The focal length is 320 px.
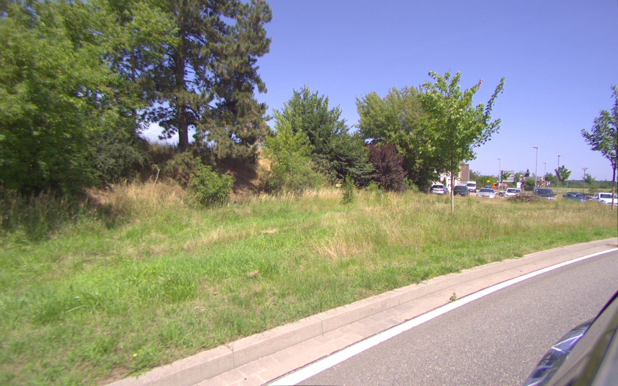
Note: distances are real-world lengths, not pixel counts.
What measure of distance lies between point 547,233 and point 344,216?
22.7 feet

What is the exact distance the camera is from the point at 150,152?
14.2 meters

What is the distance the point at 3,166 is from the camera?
271 inches

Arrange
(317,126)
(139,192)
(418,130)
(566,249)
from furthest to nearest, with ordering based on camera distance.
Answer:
(317,126) → (418,130) → (139,192) → (566,249)

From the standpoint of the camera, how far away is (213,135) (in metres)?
13.7

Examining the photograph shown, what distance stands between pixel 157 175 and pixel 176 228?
15.1 feet

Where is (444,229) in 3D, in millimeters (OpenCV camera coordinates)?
(3765, 1037, 8587)

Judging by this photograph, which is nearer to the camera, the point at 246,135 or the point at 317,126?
the point at 246,135

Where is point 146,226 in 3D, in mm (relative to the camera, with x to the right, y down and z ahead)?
(-4509, 1023, 9115)

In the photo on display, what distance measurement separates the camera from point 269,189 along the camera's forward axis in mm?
17167

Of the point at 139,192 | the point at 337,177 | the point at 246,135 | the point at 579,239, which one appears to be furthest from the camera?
the point at 337,177

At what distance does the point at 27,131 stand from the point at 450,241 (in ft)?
35.4

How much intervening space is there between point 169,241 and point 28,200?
182 inches

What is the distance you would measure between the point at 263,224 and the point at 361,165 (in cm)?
1552

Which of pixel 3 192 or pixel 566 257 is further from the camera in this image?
pixel 3 192

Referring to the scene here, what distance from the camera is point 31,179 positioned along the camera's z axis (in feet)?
25.2

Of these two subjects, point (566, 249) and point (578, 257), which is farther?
point (566, 249)

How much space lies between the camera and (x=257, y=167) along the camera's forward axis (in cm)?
1972

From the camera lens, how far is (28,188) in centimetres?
839

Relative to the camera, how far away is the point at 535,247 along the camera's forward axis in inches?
297

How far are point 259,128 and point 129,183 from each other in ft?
19.7

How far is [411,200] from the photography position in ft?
69.8

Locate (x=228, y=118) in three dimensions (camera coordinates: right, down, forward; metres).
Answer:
(-3.45, -3.07, 14.45)
